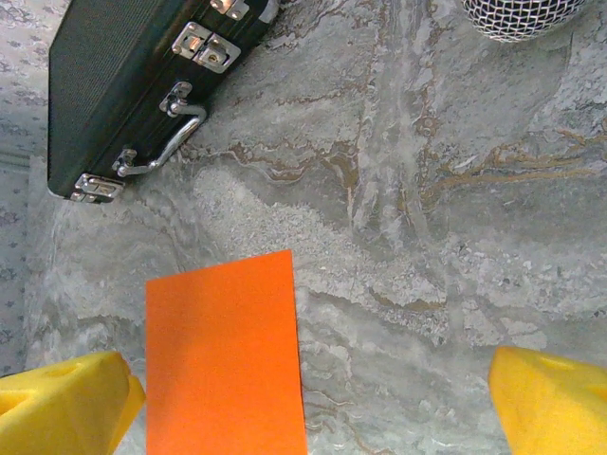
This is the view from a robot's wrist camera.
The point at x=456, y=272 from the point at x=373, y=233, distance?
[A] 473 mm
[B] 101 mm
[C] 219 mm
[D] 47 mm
D
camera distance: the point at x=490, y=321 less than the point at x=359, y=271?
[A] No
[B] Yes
B
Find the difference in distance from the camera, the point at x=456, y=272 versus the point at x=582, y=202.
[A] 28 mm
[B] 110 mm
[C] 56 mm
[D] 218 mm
A
